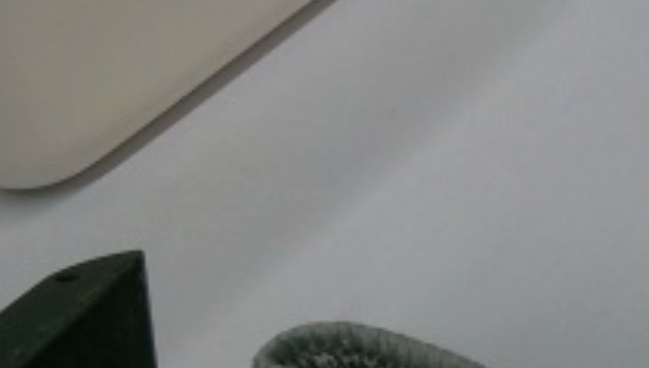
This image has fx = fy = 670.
- Give me the range from the camera to pixel (x=573, y=329).
A: 32.6 cm B: 66.3 cm C: 16.0 cm
- C
- Using depth, how far is pixel (x=548, y=248) from pixel (x=619, y=357)?
A: 3.7 cm B: 8.1 cm
- A
- distance from camera to pixel (x=230, y=97)?
A: 15.4 cm B: 45.6 cm C: 26.5 cm
- C
- Is it the case that pixel (x=548, y=248) lies farther from the camera than pixel (x=72, y=258)?
A: No B: Yes
- A
- Please tell me the depth of pixel (x=619, y=357) as seen from the camera.
A: 32.8 cm B: 15.2 cm
- B
- What distance is pixel (x=171, y=134) from the camera at?
A: 12.7 cm B: 51.7 cm C: 25.6 cm
- C
- Pixel (x=230, y=97) is how far from pixel (x=573, y=329)?
A: 75.2 cm B: 163.8 cm C: 34.5 cm D: 15.9 cm
- D
